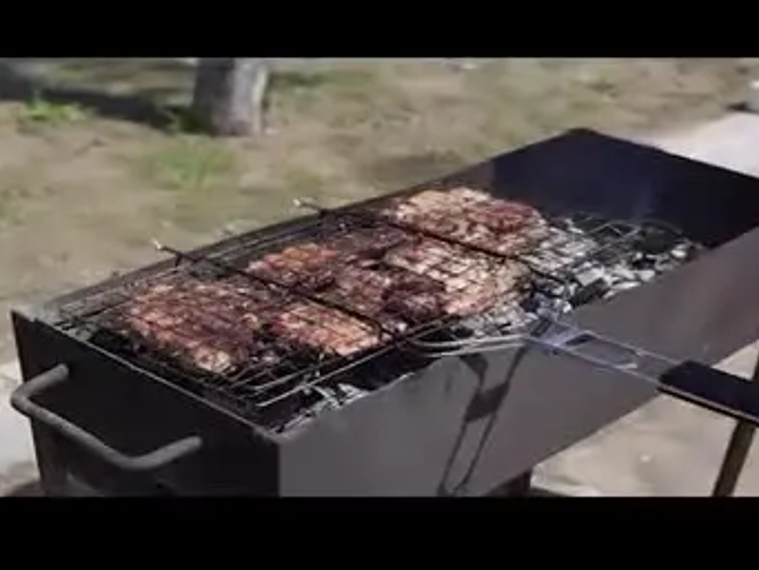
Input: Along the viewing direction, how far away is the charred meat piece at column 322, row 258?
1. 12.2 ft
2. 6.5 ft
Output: 2
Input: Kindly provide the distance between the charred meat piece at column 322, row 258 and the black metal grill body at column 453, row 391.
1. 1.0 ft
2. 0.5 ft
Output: 1
